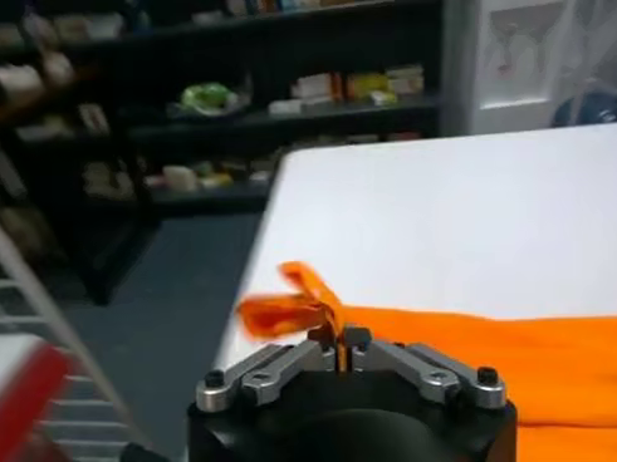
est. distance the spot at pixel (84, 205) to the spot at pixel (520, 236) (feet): 7.0
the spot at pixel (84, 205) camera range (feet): 6.8
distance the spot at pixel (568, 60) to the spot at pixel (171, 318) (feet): 6.2
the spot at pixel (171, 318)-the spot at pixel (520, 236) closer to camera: spot at pixel (520, 236)
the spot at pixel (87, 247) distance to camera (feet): 6.1
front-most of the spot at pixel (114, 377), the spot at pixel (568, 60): spot at pixel (114, 377)
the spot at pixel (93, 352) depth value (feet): 4.7
